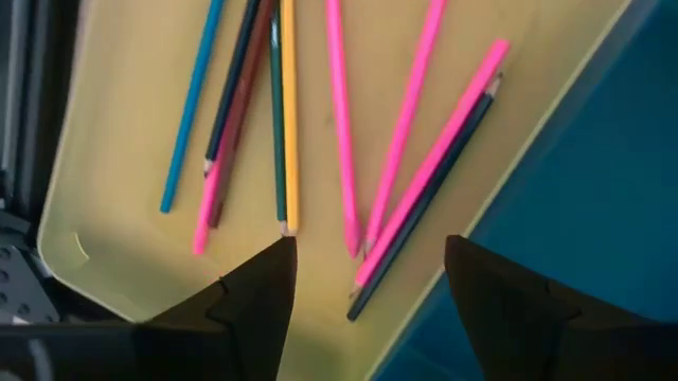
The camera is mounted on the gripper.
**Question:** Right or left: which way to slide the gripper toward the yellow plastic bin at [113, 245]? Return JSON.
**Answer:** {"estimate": "left"}

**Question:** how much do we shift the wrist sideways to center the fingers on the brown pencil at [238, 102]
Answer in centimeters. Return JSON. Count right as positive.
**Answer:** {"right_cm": -7.3}

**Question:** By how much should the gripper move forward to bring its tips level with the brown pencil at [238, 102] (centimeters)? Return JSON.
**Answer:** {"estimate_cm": 11.8}

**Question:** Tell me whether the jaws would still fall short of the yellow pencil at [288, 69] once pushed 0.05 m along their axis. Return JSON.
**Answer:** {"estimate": true}

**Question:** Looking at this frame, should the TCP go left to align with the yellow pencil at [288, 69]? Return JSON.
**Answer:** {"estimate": true}

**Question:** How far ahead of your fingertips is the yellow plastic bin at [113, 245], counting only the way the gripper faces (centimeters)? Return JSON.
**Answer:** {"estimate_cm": 11.6}

